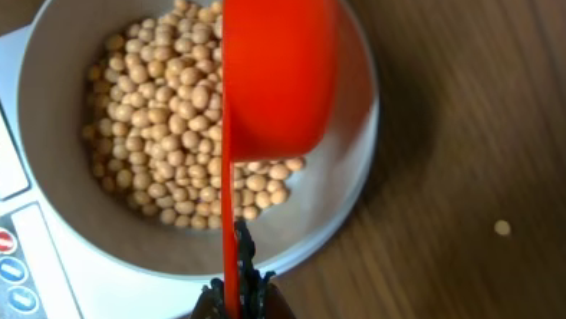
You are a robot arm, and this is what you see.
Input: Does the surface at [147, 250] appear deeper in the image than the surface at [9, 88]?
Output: No.
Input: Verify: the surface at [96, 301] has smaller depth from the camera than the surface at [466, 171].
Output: Yes.
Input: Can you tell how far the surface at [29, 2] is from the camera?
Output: Roughly 22.8 centimeters.
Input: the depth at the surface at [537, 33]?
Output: Roughly 25.8 centimeters.
